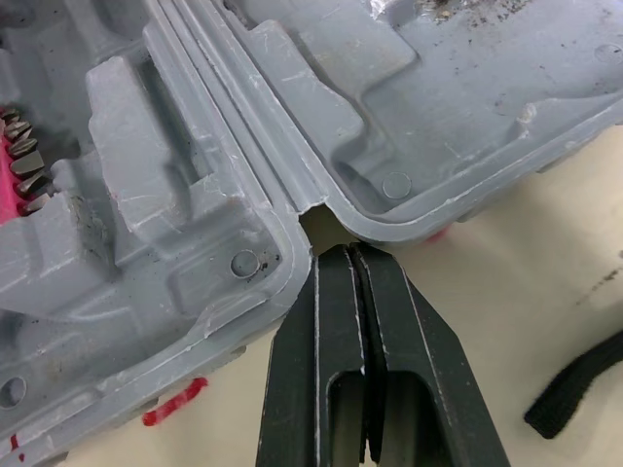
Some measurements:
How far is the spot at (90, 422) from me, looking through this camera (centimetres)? The camera is 8.2 centimetres from the spot at (90, 422).
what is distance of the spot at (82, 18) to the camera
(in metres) I'd estimate 0.152 metres.
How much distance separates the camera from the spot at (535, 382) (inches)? Depth: 4.0 inches.
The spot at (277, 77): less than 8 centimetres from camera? no
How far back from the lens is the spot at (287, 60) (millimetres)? 112 millimetres from the camera.
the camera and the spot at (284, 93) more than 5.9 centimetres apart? yes
